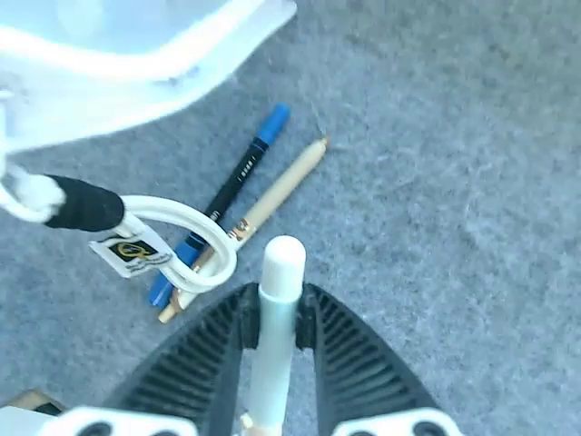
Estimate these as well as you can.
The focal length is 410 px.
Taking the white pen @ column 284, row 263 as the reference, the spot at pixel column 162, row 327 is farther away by 12.4cm.
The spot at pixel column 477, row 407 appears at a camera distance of 21.0cm.
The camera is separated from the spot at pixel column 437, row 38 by 24.5cm.
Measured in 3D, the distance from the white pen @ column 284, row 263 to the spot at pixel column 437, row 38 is 19.5cm.
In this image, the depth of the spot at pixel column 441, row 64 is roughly 24.2cm.
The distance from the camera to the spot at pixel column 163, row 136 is 26.3cm.
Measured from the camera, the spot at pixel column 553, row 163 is 22.4cm away.
